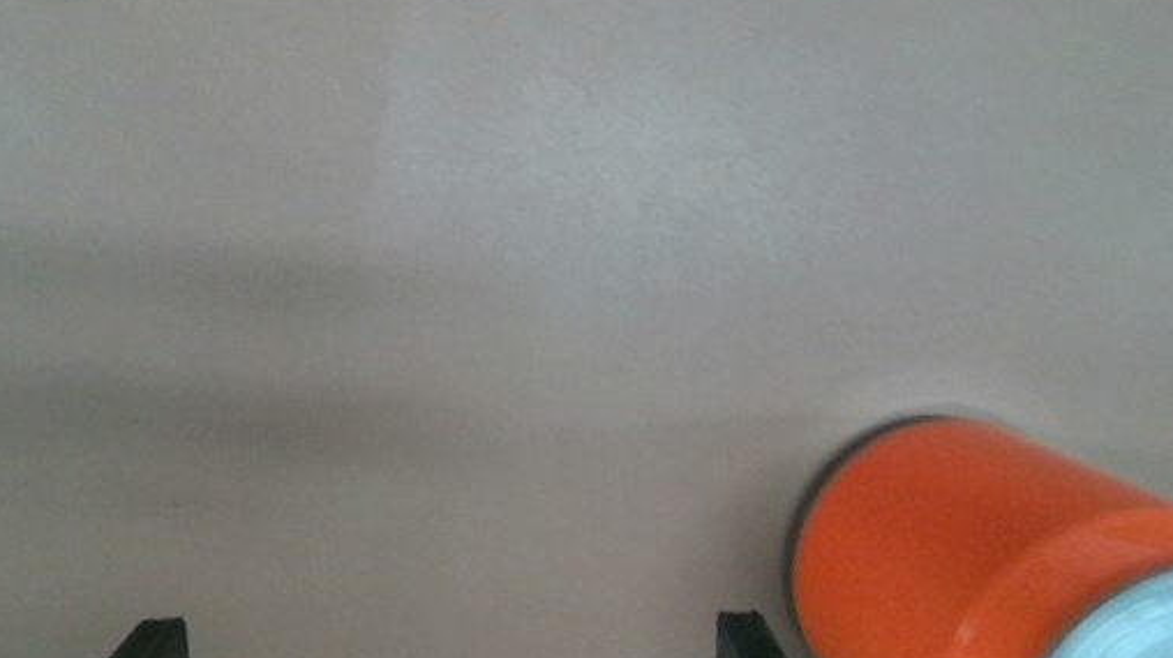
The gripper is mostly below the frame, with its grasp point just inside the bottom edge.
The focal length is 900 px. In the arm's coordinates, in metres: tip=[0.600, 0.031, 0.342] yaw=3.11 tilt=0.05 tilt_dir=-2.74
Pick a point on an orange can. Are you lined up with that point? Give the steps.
Orange can: pixel (961, 546)
Where the gripper would land: (463, 347)
Error right in the picture ≈ 0.224 m
Error up in the picture ≈ -0.076 m
Picture right, in the arm's axes = (cos(yaw), sin(yaw)) = (cos(3.11), sin(3.11)) = (-1.000, 0.032)
Picture up, in the arm's axes = (-sin(yaw), cos(yaw)) = (-0.032, -1.000)
Move = error right * picture right + error up * picture up = 0.224 * (-1.000, 0.032) + (-0.076) * (-0.032, -1.000) = (-0.222, 0.083) m
Goal = tip + move = (0.600, 0.031) + (-0.222, 0.083) = (0.378, 0.114) m
Distance to move = sqrt((-0.222)^2 + 0.083^2) = 0.237 m
Lined up (within 0.02 m)? 0.237 >= 0.02, so no
